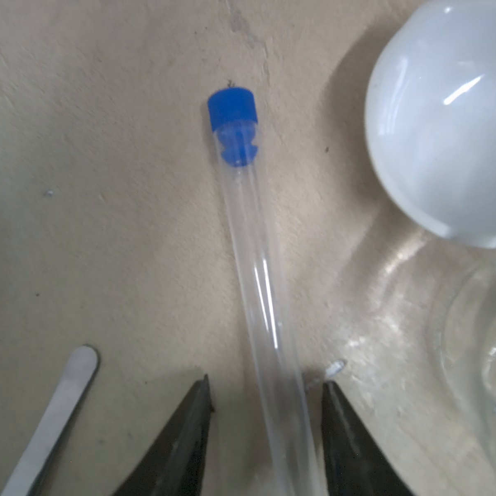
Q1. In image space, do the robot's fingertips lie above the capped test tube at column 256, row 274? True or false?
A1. false

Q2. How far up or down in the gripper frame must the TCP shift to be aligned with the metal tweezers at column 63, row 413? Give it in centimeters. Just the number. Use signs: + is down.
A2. 0.8

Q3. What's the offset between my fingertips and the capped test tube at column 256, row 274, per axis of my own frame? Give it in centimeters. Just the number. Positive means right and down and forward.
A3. -0.2, -3.3, 2.1

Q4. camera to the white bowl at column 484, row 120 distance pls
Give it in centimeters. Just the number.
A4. 8.7

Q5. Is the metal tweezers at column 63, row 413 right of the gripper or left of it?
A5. left

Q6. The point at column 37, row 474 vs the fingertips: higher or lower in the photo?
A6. lower

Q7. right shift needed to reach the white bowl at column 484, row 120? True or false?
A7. true

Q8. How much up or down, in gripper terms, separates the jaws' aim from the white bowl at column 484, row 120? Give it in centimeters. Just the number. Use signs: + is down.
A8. -8.0

